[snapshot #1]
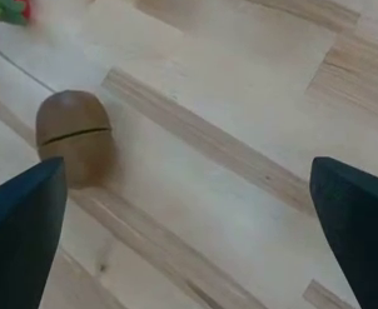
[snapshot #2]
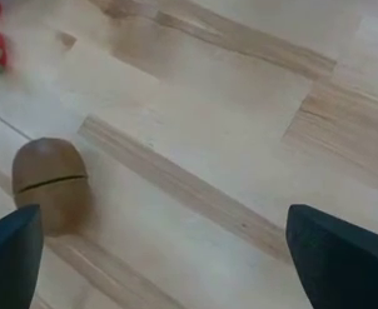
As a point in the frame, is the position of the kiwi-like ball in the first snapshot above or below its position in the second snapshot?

Above.

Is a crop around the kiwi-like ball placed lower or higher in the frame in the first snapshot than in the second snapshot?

Higher.

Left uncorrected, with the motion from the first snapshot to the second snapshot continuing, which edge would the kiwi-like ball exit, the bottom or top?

Bottom.

